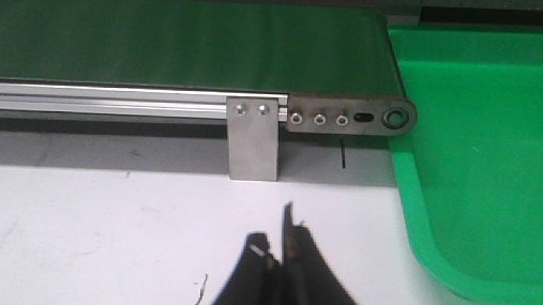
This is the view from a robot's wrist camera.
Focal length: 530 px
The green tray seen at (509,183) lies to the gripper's right.
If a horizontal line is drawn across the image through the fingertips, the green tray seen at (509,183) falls above it.
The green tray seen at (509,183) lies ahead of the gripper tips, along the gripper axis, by 0.233 m.
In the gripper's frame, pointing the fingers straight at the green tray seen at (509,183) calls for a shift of 0.161 m right and 0.095 m down.
